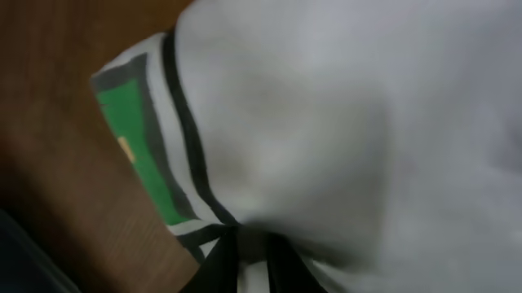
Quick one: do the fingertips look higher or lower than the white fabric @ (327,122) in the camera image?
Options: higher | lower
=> lower
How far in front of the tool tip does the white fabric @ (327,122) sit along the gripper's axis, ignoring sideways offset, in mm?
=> 15 mm.
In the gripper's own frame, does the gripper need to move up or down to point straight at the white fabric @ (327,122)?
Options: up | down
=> up
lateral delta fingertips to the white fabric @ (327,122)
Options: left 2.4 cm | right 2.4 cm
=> right 2.4 cm
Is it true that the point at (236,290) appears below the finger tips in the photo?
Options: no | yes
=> yes
